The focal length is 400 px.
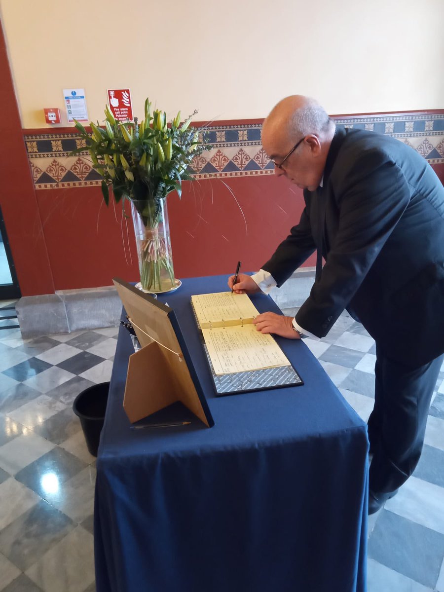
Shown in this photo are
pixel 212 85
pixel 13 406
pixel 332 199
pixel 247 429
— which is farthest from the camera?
pixel 212 85

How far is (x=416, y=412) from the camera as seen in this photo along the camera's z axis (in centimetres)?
145

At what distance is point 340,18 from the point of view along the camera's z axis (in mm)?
2795

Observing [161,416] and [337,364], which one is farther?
[337,364]

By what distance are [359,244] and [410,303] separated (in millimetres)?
293

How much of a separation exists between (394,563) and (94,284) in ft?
8.59

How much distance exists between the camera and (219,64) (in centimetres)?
278

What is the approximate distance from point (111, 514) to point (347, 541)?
1.91 feet

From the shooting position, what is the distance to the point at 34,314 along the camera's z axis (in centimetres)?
312

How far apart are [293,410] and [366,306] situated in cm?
59

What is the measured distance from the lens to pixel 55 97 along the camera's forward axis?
8.86 feet

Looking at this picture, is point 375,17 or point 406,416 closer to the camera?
point 406,416

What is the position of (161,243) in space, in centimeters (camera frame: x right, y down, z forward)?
(-25, -22, 166)

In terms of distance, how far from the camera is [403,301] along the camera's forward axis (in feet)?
4.25

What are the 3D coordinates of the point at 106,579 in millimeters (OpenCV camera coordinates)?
(-309, 758, 1064)

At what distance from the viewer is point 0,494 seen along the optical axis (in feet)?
5.80

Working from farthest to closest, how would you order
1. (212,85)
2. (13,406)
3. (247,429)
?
(212,85), (13,406), (247,429)

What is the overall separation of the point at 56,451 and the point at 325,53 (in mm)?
3083

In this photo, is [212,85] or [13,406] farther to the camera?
[212,85]

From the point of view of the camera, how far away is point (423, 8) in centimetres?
285

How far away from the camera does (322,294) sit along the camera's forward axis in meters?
1.22

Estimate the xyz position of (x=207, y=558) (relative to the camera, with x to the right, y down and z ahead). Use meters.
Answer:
(-0.04, 0.65, 0.98)

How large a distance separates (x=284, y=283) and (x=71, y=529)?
2403 millimetres
